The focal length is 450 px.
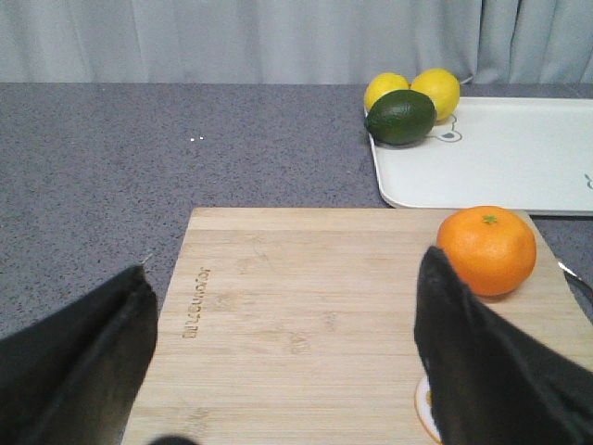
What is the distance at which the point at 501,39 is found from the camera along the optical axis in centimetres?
69.5

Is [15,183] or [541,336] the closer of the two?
[541,336]

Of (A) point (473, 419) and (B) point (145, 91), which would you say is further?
(B) point (145, 91)

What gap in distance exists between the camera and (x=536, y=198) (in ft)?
1.586

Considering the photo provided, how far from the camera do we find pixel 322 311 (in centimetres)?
35.0

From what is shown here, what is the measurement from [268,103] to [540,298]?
45.3 cm

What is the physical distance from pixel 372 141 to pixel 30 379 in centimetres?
51.8

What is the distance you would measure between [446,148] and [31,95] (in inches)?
23.80

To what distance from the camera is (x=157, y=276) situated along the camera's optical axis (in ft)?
1.310

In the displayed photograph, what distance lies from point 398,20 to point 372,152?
256mm

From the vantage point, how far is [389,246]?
0.409 m

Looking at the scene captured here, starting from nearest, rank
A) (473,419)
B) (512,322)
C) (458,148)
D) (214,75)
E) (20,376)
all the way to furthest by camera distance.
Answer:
(20,376) → (473,419) → (512,322) → (458,148) → (214,75)

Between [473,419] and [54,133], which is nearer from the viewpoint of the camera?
[473,419]

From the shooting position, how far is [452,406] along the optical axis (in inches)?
3.73

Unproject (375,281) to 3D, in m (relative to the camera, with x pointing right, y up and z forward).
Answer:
(0.065, -0.065, 0.375)

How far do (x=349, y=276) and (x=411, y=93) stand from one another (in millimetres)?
275

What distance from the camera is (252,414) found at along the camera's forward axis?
0.939 ft

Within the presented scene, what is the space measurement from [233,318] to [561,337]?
0.240 meters

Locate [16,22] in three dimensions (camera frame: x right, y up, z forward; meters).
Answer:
(-0.415, 0.264, 0.675)

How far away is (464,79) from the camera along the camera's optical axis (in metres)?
0.741

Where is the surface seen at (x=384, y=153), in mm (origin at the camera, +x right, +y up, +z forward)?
(108, 60, 561)

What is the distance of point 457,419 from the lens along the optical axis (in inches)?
3.66

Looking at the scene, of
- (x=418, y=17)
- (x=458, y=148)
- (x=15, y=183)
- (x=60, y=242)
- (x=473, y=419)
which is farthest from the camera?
(x=418, y=17)
